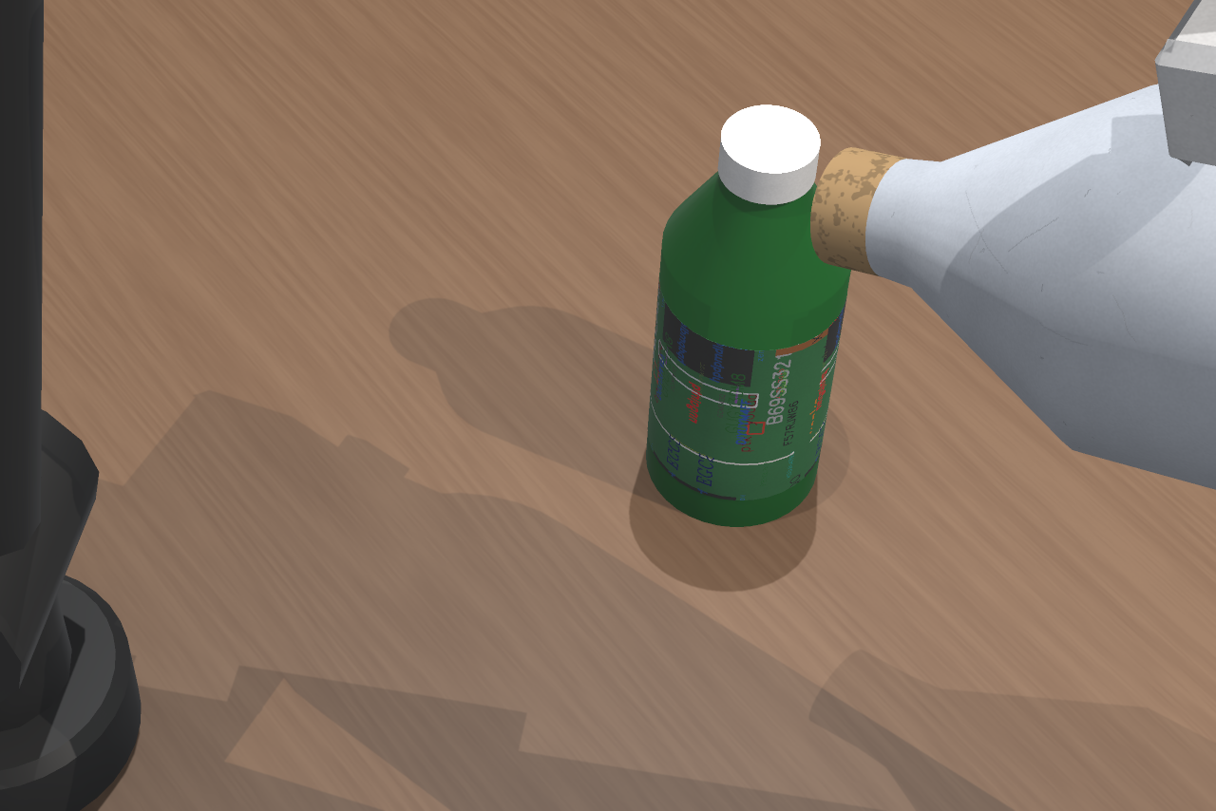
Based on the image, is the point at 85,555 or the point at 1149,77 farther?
the point at 1149,77

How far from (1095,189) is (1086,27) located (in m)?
0.491

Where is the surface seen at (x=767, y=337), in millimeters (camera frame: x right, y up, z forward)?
(49, 21, 706)

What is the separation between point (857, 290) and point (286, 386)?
0.710 feet

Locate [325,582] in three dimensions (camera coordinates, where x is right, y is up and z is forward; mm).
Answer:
(-94, -59, 759)

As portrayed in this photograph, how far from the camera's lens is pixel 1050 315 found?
1.622ft

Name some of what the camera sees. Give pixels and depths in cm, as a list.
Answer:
- bottle (745, 330): 70.4 cm

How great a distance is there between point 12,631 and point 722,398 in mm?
238

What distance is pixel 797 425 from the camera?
0.746m

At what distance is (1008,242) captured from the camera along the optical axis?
0.507 m

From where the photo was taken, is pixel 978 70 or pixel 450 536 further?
pixel 978 70

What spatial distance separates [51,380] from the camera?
812 millimetres

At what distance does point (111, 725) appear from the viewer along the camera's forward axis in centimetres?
68.6

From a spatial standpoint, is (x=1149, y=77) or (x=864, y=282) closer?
(x=864, y=282)

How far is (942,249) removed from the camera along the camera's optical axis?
52.9 cm

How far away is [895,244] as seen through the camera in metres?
0.547

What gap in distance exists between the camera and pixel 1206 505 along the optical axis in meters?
0.793

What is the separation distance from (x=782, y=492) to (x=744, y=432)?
4.0cm
